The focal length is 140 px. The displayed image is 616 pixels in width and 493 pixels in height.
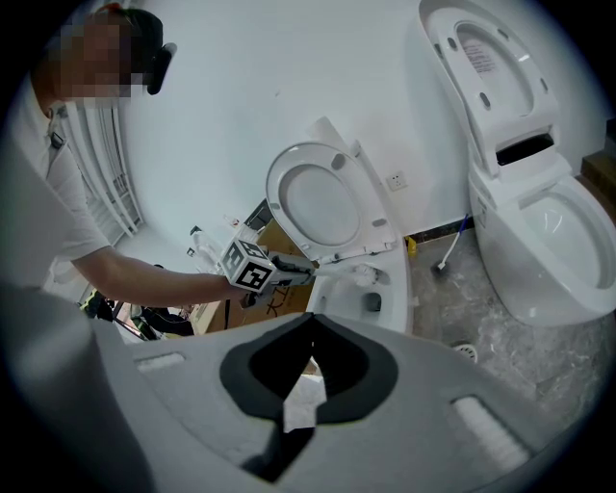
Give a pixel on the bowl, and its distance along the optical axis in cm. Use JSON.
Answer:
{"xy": [371, 309], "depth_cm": 58.1}

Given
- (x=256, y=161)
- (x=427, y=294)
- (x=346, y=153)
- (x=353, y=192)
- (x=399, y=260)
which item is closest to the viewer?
(x=346, y=153)

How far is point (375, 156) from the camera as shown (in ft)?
1.735

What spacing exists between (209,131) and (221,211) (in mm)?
628

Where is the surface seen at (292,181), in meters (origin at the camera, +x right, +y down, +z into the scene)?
(-0.055, -0.183, 0.417)

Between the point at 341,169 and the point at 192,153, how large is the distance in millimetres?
1051

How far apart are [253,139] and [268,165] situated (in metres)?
0.151

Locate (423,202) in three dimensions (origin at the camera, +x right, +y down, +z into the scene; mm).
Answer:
(554, -195, 598)

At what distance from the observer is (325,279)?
1.884 ft

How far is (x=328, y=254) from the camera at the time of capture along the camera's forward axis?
57.3 cm

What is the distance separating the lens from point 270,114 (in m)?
0.499

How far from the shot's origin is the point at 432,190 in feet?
1.759

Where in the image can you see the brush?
(361,275)

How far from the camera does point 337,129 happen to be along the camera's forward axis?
1.624 ft

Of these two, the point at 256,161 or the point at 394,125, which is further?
the point at 256,161

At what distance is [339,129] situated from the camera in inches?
19.38

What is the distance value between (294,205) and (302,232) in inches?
4.25

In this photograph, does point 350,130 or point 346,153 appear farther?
point 350,130

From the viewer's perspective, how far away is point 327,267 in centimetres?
60.8
